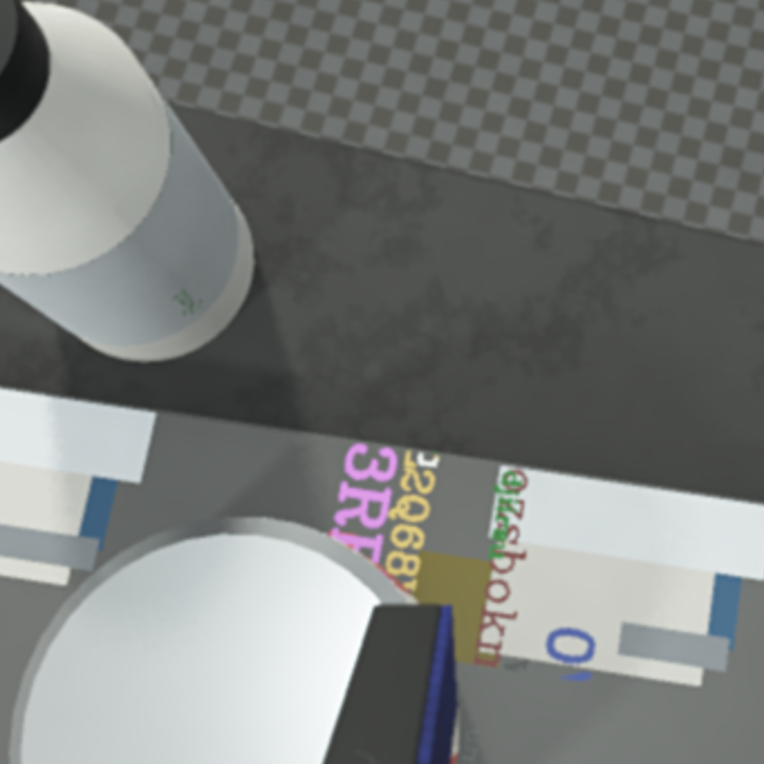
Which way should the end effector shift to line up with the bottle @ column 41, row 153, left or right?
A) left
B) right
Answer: A
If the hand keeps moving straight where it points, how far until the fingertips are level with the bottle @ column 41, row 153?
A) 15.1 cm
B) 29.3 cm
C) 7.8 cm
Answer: C
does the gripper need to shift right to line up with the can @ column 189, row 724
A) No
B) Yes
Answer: A
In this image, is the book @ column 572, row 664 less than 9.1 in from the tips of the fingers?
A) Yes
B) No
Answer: A
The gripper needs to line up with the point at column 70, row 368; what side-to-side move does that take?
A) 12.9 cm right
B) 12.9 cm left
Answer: B
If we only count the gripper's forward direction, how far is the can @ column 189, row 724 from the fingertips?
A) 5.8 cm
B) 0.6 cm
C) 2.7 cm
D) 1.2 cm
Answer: A
